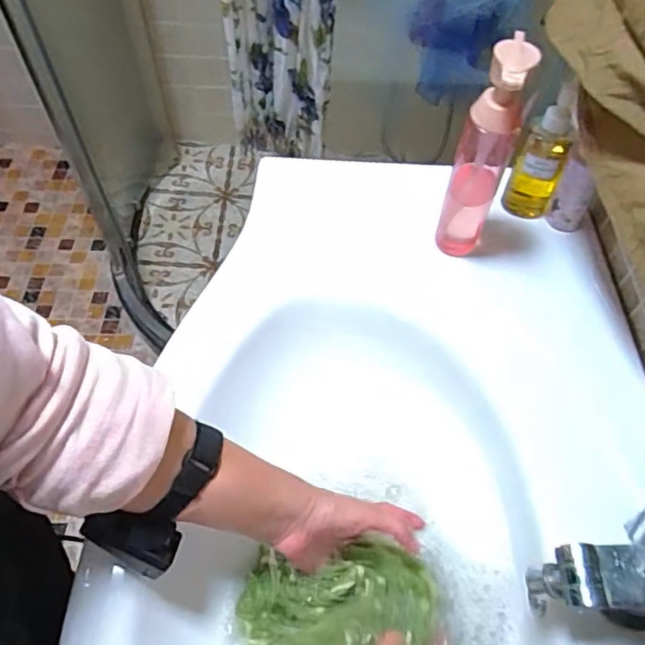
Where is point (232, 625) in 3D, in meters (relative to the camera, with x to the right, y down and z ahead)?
(-0.079, 0.267, 0.506)

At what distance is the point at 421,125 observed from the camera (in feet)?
2.834

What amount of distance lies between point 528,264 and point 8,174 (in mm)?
2000

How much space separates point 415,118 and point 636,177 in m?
0.473

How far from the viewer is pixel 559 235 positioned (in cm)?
67.5

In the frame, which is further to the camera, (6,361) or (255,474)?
(255,474)

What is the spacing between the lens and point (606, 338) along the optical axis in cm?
60.7

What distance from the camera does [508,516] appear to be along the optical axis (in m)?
0.562

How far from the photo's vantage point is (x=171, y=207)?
1.898 meters

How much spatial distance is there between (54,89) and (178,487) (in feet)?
3.290

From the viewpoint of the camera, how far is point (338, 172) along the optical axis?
720 millimetres

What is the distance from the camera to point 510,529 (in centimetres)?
55.6

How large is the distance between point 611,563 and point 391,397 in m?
0.272

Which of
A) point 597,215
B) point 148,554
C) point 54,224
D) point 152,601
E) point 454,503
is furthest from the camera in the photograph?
point 54,224

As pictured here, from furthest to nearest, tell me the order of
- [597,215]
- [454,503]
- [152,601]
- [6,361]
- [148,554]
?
[597,215], [454,503], [152,601], [148,554], [6,361]

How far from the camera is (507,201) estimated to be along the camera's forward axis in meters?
0.700

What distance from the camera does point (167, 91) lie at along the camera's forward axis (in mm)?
1981

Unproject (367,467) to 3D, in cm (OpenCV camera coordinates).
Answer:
(4.8, 15.5, 60.4)

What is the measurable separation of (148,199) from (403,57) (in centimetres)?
122.7

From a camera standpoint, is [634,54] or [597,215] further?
[597,215]

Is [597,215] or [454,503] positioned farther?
[597,215]

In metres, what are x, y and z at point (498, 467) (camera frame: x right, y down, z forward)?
(0.183, 0.150, 0.581)

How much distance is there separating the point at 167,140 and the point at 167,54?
0.306m
